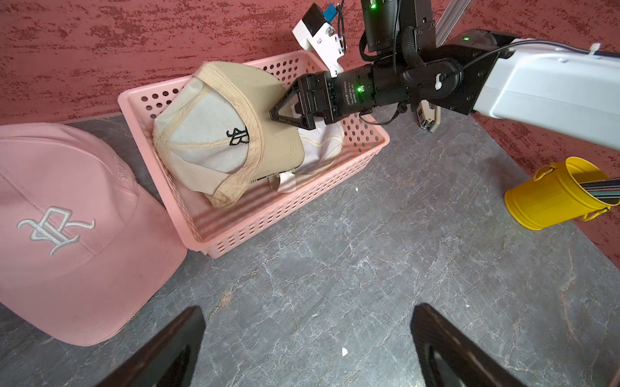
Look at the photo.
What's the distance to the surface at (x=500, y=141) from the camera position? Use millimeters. 610 millimeters from the camera.
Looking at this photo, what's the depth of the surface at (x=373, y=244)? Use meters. Looks like 0.367 meters.
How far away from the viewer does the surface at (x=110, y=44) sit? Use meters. Depth: 0.330 meters.
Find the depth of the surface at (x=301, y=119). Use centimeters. That's 31.7 centimeters.
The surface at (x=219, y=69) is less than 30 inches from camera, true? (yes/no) yes
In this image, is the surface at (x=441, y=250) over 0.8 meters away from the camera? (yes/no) no
